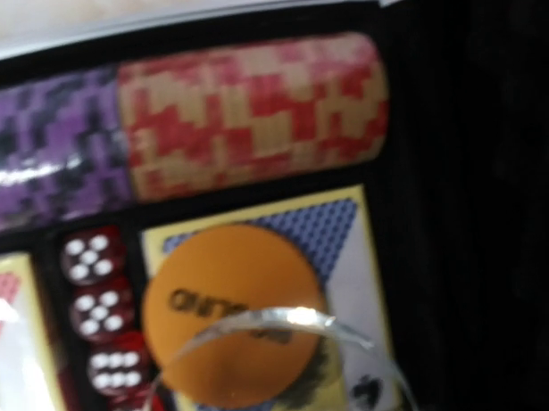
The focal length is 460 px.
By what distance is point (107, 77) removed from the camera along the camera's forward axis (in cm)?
10.7

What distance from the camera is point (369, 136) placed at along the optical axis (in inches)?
4.77

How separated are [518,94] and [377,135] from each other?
0.038m

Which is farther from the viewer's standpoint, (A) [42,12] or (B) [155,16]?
(A) [42,12]

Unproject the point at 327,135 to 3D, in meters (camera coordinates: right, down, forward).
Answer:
(0.014, -0.018, 0.117)

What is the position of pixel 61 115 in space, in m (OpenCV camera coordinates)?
(-0.051, -0.021, 0.101)

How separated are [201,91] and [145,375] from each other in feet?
0.267

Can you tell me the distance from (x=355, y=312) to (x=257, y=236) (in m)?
0.037

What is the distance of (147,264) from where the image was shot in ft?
0.410

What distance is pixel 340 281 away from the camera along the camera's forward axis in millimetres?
131

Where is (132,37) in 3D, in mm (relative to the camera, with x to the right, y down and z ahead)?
(-39, -46, 117)

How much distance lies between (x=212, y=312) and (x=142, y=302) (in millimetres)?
22

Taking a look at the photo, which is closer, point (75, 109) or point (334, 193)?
point (75, 109)

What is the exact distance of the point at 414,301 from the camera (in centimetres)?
12.8

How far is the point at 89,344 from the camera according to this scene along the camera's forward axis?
4.87 inches

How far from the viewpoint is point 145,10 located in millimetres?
148

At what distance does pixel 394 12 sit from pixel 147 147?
8.2 cm

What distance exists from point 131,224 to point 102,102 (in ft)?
0.119

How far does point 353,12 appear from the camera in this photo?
0.422 feet

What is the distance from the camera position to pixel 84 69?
111 millimetres

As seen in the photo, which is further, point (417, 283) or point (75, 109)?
point (417, 283)
